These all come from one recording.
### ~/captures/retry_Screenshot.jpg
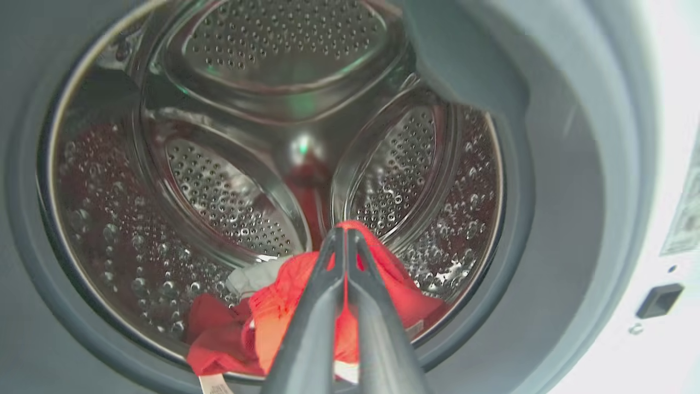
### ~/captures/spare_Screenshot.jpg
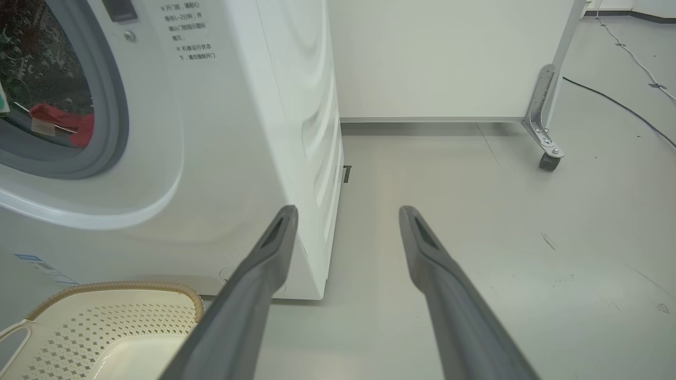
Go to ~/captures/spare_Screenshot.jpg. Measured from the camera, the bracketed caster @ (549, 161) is 68.1 cm away.
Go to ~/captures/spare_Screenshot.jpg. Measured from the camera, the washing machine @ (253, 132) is 23.7 cm away.
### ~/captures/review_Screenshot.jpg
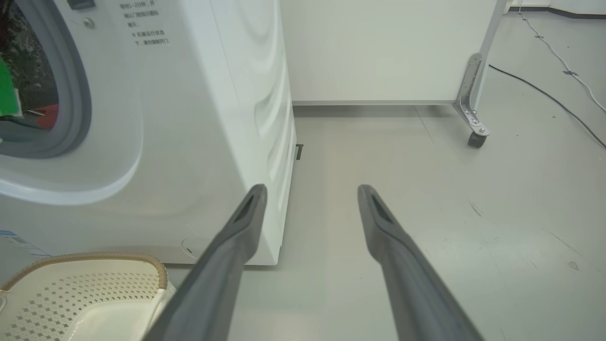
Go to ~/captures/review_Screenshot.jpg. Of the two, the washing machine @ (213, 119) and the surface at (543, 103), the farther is the surface at (543, 103).
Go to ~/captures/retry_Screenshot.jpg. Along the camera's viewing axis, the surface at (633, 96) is 7.3 cm out.
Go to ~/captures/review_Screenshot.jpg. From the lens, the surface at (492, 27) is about 61.1 cm away.
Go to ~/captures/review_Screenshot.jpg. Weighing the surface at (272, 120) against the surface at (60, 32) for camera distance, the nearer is the surface at (60, 32).
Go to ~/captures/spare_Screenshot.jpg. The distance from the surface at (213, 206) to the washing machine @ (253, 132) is 12.2 cm.
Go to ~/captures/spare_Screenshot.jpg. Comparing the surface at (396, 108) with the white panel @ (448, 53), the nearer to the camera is the white panel @ (448, 53).
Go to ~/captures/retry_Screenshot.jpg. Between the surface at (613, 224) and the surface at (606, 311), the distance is 6.2 cm.
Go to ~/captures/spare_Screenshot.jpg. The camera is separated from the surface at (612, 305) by 43.4 cm.
